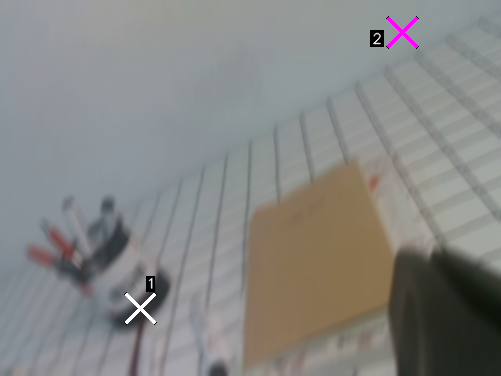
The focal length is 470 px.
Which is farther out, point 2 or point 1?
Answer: Point 2.
